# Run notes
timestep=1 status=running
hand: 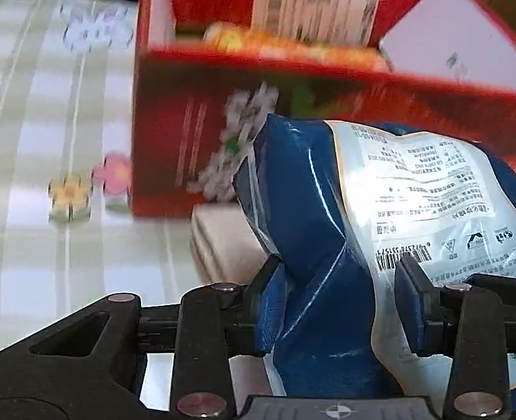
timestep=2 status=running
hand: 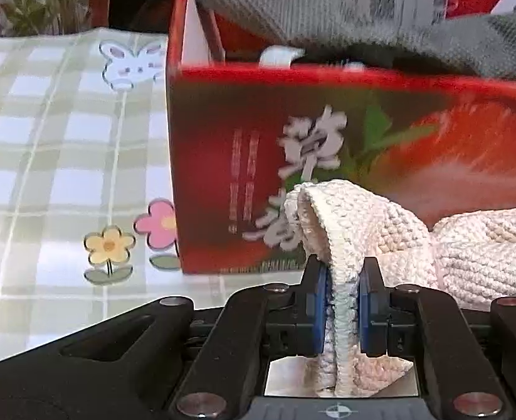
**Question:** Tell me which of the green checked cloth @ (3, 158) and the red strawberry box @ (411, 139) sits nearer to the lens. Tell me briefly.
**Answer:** The red strawberry box is nearer.

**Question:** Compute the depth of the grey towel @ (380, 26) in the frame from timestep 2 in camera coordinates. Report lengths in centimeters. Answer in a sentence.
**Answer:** The camera is 29.8 cm from the grey towel @ (380, 26) in the frame from timestep 2.

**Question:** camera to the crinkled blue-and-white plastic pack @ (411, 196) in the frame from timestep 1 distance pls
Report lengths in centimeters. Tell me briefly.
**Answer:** About 17.0 cm.

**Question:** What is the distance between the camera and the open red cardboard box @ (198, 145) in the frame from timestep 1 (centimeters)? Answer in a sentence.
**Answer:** The open red cardboard box @ (198, 145) in the frame from timestep 1 sits about 25.9 cm away.

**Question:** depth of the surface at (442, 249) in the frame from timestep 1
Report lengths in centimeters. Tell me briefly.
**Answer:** It's about 16.7 cm away.

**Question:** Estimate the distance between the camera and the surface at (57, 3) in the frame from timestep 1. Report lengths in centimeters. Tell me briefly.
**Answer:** About 44.2 cm.

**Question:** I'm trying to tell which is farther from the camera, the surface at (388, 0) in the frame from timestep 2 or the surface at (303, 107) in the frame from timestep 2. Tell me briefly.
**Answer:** Probably the surface at (388, 0) in the frame from timestep 2.

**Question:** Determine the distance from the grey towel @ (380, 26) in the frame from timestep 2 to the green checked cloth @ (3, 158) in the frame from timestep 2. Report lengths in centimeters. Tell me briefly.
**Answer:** roughly 28.8 cm

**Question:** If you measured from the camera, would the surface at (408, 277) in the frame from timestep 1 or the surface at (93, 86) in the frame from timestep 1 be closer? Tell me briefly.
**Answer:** The surface at (408, 277) in the frame from timestep 1.

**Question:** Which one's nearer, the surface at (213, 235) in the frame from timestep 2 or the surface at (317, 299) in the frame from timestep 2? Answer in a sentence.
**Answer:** I'd say the surface at (317, 299) in the frame from timestep 2.

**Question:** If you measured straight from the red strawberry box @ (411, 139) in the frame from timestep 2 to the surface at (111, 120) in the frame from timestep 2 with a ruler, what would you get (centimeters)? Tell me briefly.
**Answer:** I'd say 24.2 cm.

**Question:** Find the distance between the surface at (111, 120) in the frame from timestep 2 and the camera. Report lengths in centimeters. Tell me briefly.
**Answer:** Roughly 35.3 cm from the viewpoint.

